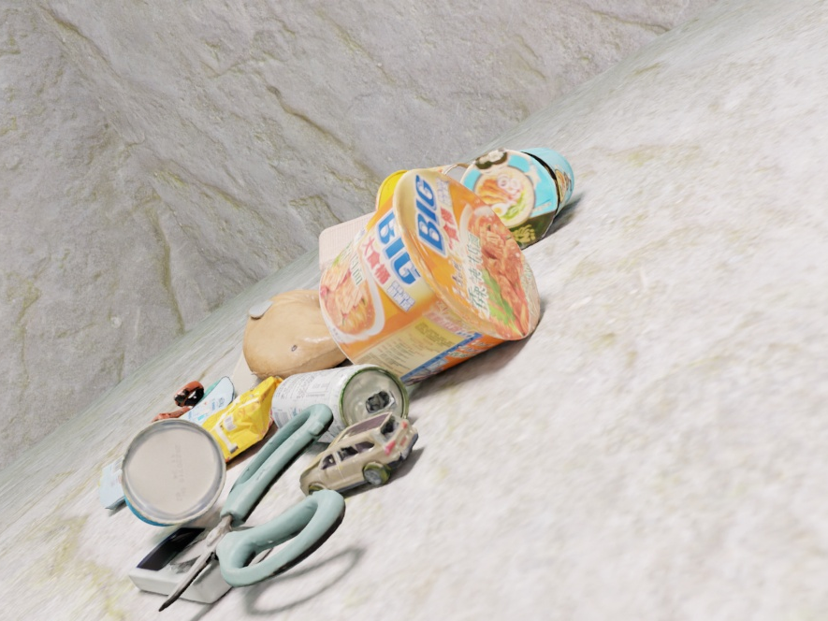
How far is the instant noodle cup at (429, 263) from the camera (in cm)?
66.9
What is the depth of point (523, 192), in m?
0.903
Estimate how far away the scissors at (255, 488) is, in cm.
53.6
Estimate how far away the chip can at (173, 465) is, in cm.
65.9
